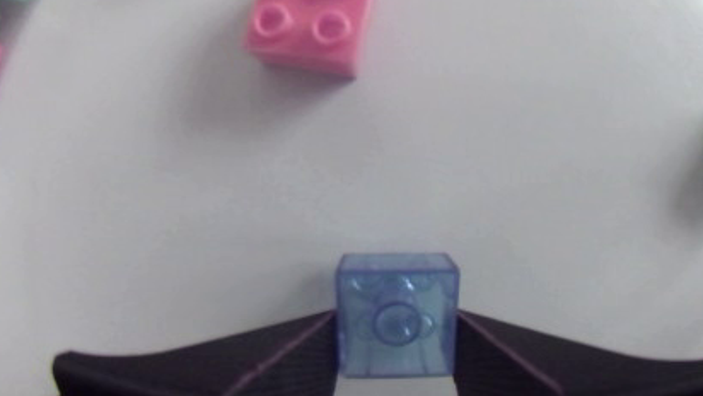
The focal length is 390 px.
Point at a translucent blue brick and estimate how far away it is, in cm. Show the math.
Location: (398, 289)
Endpoints: (338, 314), (454, 314)
Apparent size = 454 - 338 = 116 px
Real size ≈ 2.9 cm
Depth = focal length · real size / apparent size = 390 · 2.9 / 116 = 9.8 cm
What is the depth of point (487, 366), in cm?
7.3
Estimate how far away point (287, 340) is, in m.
0.069
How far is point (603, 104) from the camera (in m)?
0.115
